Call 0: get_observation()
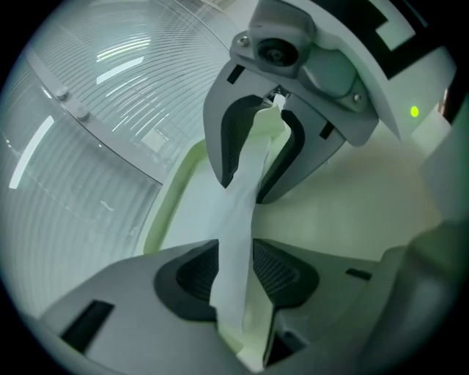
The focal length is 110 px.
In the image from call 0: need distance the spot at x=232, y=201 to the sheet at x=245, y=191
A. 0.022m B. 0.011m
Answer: A
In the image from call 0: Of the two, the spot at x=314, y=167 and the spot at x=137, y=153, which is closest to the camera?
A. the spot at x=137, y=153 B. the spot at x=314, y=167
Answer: B
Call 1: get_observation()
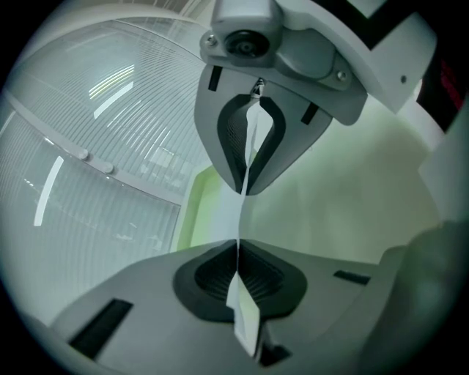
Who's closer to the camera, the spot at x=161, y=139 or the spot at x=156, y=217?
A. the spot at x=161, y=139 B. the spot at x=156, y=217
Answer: B
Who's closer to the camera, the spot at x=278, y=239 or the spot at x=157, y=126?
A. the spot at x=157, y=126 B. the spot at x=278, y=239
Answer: B
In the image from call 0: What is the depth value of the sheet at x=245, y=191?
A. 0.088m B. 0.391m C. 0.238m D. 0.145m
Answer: D
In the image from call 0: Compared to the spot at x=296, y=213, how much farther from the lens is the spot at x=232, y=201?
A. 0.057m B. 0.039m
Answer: B
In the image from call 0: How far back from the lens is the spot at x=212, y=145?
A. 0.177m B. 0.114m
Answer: B
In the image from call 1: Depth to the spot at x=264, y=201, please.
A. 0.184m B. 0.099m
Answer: A
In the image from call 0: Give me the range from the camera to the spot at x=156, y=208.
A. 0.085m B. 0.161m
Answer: B
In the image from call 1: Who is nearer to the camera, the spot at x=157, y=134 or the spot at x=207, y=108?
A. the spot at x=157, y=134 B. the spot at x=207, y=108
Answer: B
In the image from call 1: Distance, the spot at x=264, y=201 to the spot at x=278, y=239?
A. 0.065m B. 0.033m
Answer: A
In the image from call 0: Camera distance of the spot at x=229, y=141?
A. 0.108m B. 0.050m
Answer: A
